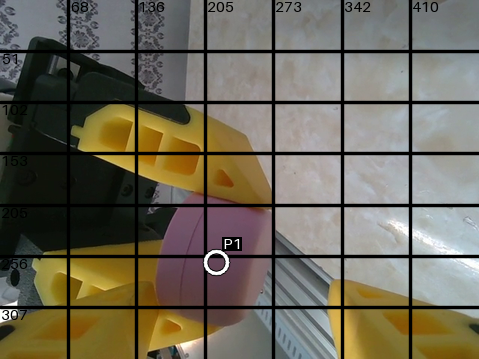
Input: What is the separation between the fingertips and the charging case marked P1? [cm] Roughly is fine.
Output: 2 cm.
